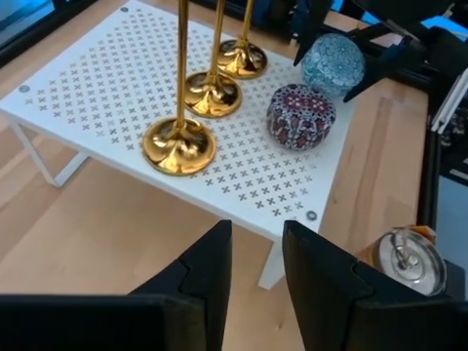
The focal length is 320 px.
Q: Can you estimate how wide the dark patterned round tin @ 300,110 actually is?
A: 6 centimeters
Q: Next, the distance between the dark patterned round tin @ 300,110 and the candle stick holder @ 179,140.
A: 11 centimeters
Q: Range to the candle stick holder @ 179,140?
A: 28 centimeters
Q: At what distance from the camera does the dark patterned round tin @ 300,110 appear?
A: 29 centimeters
